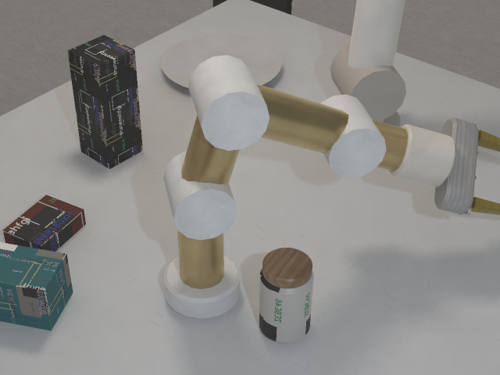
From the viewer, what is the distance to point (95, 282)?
1.11m

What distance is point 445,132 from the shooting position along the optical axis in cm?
110.8

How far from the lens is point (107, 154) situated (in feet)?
4.23

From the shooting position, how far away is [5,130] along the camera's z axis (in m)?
1.39

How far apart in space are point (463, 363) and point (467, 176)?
0.775 feet

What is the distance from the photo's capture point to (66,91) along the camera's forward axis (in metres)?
1.49

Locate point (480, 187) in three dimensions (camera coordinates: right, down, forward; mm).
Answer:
(353, -1, 1282)

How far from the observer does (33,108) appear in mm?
1447

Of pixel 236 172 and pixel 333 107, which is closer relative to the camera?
pixel 333 107

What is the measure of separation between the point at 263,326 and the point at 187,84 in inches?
23.46

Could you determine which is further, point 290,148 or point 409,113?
point 409,113

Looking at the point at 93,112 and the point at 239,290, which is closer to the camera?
the point at 239,290

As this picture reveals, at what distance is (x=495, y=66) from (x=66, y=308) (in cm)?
282.0

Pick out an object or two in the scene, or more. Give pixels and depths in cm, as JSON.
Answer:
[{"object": "jar", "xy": [286, 294], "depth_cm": 97.0}]

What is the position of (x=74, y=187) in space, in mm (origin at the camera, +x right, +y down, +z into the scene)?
(-266, -1, 1271)

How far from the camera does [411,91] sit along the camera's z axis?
150.6 cm

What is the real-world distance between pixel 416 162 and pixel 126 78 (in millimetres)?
459

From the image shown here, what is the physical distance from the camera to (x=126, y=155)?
1.32 m
